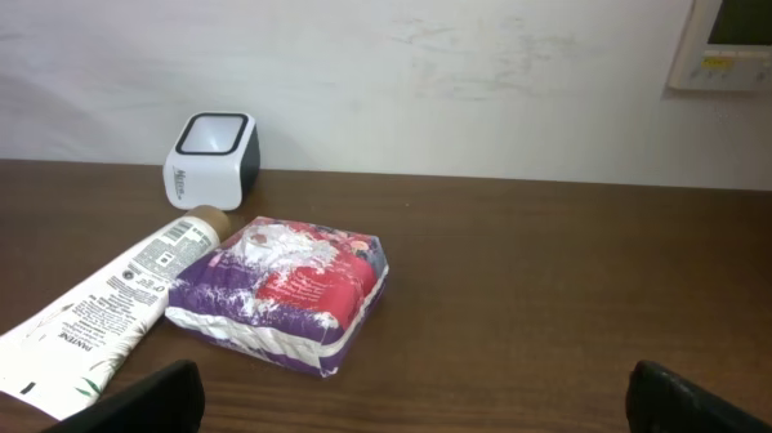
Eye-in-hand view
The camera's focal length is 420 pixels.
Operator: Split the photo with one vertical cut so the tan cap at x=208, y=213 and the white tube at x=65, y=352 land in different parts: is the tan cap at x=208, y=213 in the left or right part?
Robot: Right
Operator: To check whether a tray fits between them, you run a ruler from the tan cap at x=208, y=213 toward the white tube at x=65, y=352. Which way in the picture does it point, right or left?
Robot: Left
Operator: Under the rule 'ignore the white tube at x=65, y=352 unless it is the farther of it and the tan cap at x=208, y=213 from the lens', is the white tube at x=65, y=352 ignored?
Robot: Yes
